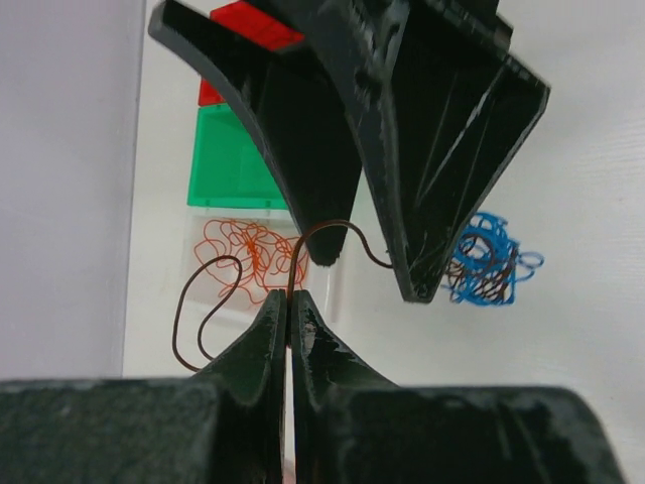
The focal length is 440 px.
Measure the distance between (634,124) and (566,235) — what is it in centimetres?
10.0

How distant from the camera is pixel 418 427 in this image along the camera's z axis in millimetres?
32

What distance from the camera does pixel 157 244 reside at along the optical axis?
25.64 inches

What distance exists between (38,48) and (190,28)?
0.61m

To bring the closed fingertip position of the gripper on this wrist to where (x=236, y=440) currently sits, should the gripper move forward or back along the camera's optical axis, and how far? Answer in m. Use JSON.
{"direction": "back", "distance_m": 0.107}

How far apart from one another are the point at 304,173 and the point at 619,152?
12.29 inches

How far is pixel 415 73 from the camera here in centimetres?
12.8

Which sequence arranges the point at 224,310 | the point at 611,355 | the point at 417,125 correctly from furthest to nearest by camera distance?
1. the point at 224,310
2. the point at 611,355
3. the point at 417,125

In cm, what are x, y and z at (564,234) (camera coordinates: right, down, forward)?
(20.5, -0.6, 38.0)

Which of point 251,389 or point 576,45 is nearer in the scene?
point 251,389

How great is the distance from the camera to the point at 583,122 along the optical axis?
381 millimetres

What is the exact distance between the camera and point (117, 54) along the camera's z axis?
2.310 feet

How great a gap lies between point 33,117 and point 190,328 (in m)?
0.37

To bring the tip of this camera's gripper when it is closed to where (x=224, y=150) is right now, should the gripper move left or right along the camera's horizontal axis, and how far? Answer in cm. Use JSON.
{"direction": "left", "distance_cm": 11.3}

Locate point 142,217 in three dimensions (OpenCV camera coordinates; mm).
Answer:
(-287, -39, 676)

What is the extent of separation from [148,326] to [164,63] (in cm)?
41.6

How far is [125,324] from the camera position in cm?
67.7

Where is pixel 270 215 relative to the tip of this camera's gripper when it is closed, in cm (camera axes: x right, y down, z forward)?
(-4.3, -4.7, 29.7)

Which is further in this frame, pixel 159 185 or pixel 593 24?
pixel 159 185

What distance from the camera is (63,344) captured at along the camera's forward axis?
616 mm

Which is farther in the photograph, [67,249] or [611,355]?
[67,249]

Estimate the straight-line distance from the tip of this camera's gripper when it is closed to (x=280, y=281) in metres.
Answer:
0.38

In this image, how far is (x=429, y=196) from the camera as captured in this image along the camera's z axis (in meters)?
0.14

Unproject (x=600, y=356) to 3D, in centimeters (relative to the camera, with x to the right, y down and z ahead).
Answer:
(22.2, 9.2, 36.1)

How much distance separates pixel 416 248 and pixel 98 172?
2.172 ft

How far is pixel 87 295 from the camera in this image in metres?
0.65

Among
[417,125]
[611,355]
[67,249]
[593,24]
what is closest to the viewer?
[417,125]
